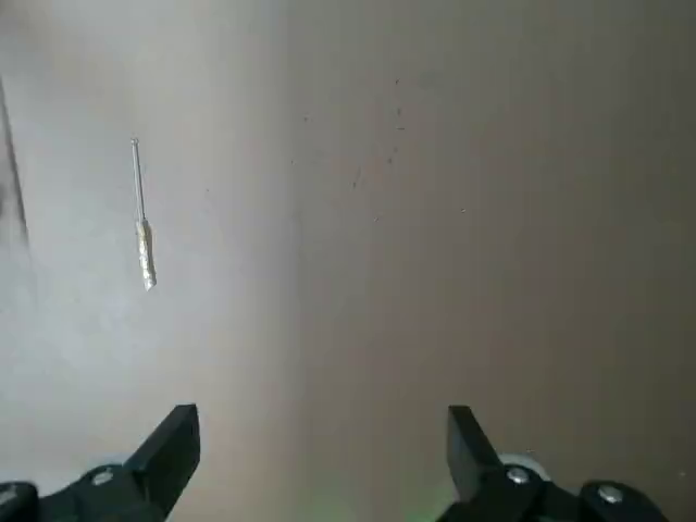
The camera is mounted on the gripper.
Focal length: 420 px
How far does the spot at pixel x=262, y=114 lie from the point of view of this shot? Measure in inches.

20.8

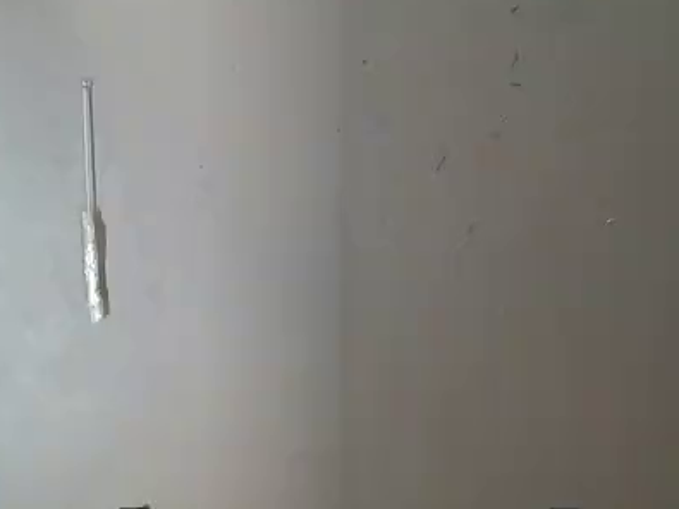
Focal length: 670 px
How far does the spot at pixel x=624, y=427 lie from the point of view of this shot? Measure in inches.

21.8

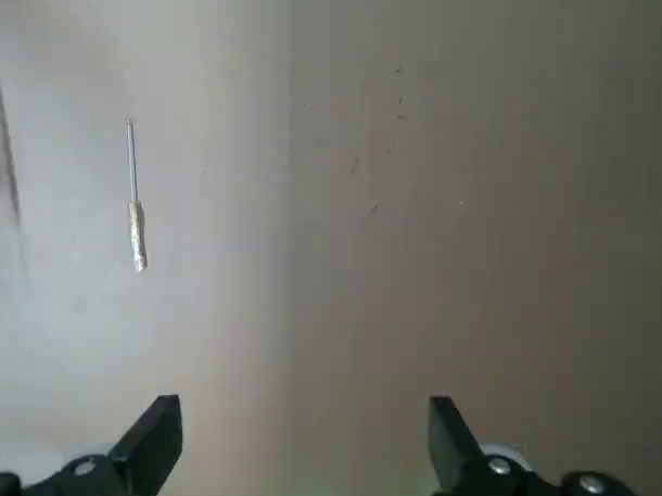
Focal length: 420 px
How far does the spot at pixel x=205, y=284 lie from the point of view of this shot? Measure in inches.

22.5

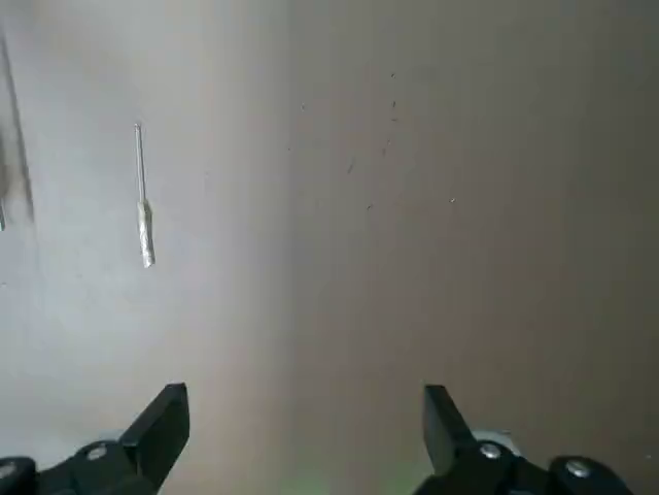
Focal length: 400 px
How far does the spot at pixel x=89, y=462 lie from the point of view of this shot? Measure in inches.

3.6

